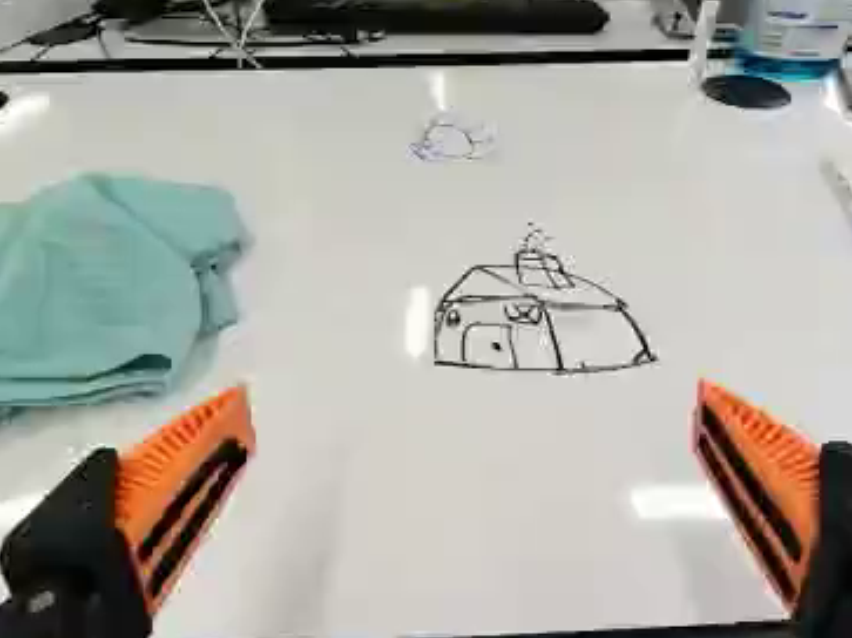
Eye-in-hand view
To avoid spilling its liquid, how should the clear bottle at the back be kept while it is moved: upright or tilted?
Upright
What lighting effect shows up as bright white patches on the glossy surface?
Reflections of overhead lights
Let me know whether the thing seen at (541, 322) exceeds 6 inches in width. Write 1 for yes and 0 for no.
0
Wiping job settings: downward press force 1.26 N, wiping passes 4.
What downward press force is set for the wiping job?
The downward press force is set to 1.26 N.
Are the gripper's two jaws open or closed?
The gripper's jaws are open.
